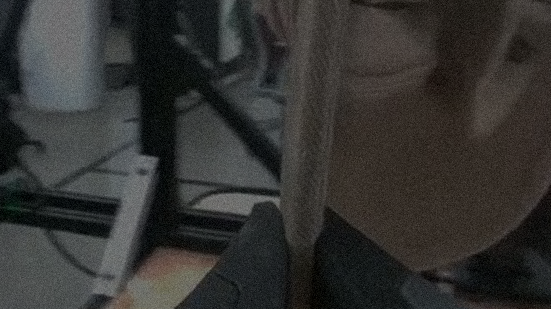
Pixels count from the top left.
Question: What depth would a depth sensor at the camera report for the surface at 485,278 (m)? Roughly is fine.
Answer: ~0.5 m

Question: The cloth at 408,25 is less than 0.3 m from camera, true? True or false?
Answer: True

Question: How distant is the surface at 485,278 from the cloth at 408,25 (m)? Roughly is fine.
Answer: ~0.5 m

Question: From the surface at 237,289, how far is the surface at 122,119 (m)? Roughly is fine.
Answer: ~4.4 m

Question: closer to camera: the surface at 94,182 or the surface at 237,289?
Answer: The surface at 237,289

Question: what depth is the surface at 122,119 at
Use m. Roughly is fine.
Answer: ~4.3 m

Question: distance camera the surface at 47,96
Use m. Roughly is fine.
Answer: ~4.2 m

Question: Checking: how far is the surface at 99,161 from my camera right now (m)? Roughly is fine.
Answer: ~3.3 m

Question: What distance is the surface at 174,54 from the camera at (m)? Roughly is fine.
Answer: ~0.5 m

